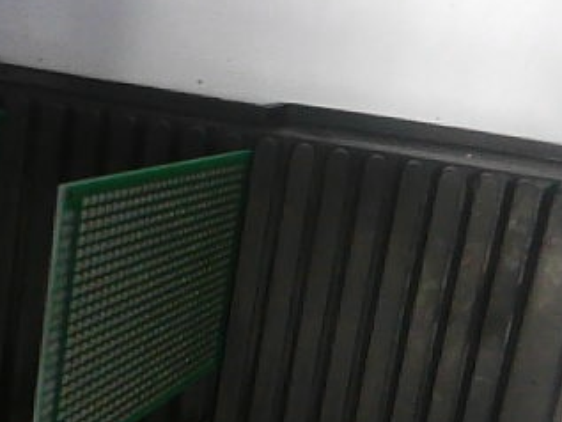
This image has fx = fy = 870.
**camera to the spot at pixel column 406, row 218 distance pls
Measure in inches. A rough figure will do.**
~9 in.

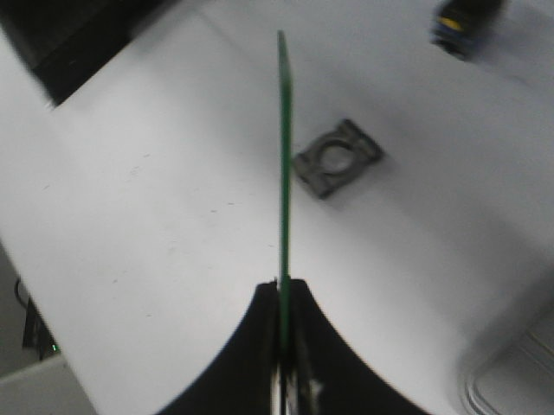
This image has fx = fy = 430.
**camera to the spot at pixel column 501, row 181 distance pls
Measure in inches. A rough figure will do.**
~11 in.

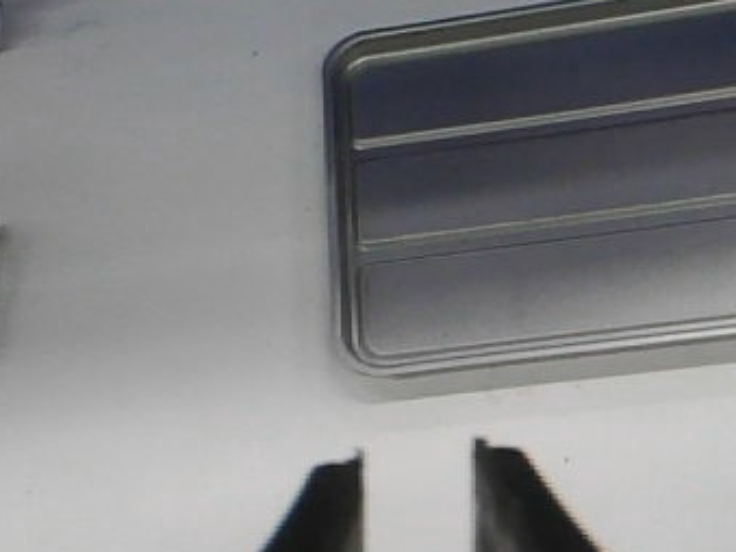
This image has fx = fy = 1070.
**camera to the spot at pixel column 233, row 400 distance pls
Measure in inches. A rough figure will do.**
~14 in.

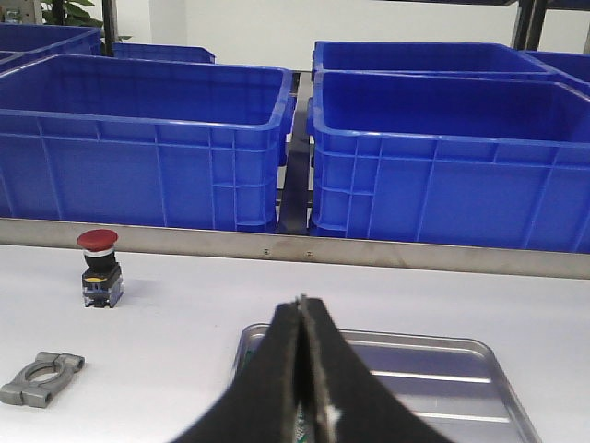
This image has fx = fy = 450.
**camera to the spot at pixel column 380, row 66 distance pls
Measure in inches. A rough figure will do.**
~42 in.

